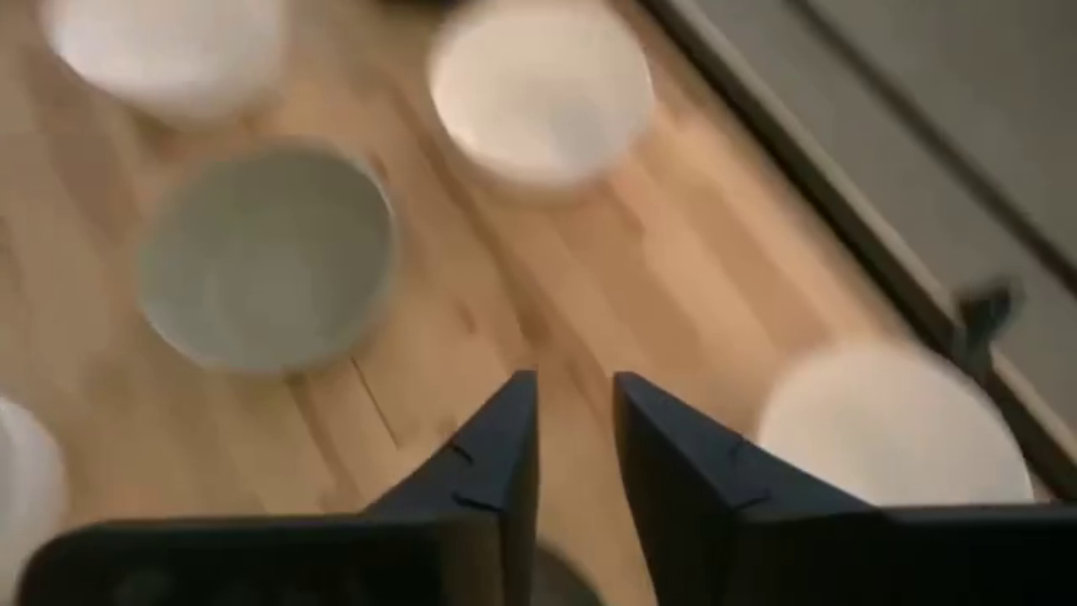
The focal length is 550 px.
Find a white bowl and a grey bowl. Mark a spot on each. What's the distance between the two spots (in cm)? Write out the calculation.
White bowl: pixel (541, 74), depth ≈ 46.0 cm
Grey bowl: pixel (266, 249), depth ≈ 38.6 cm
Difference in the image plane ≈ 24.8 cm
Depth difference = 46.0 - 38.6 = 7.4 cm
Total distance = √(difference in the image plane² + depth difference²) = √(24.8² + 7.4²) = 25.9 cm
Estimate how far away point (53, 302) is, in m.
0.379
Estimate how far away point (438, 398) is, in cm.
37.0
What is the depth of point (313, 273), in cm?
38.3
